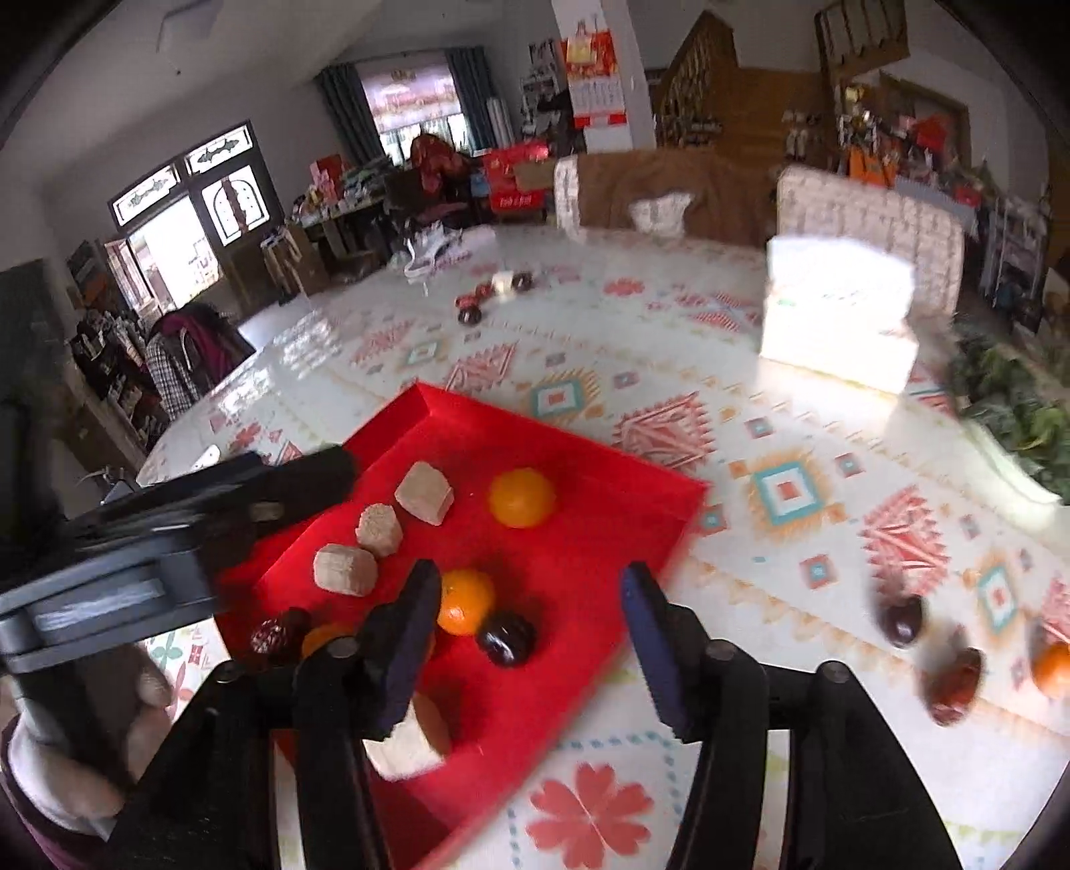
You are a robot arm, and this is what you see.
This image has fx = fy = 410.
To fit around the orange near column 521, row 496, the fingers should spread 1.4 inches.
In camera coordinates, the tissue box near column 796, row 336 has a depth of 10.4 inches.
